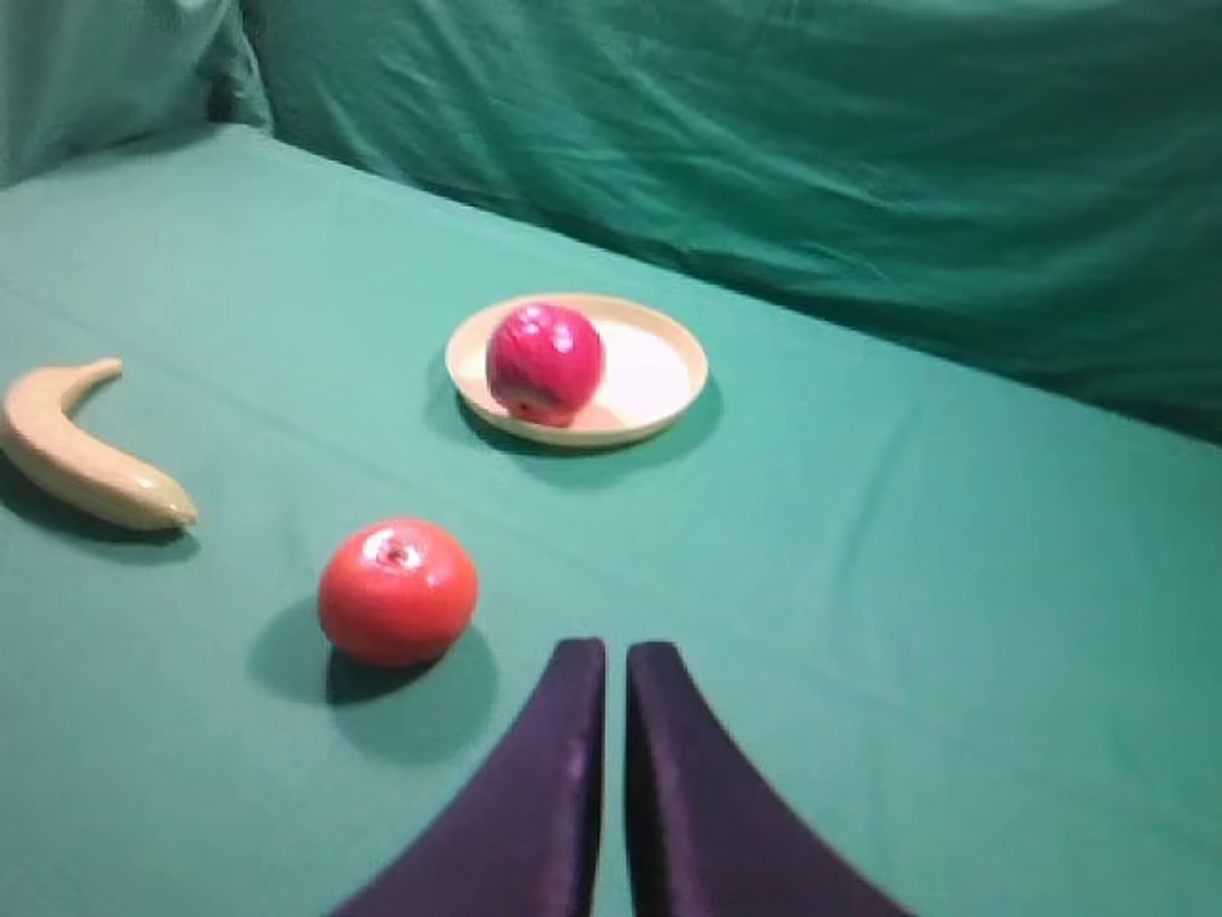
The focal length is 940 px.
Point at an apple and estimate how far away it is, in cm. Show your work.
Pixel: (401, 583)
Opposite edges: (319, 592), (476, 592)
Size in the image = 476 - 319 = 157 px
Real size ≈ 7.4 cm
Distance = focal length × real size / size in the image = 940 × 7.4 / 157 = 44.3 cm
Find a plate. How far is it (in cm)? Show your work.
Pixel: (655, 373)
Opposite edges: (447, 369), (707, 369)
Size in the image = 707 - 447 = 260 px
Real size ≈ 18.2 cm
Distance = focal length × real size / size in the image = 940 × 18.2 / 260 = 65.8 cm
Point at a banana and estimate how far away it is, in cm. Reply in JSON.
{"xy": [73, 467], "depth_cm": 52.7}
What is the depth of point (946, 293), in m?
0.74
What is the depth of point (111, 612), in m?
0.49
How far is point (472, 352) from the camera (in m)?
0.68
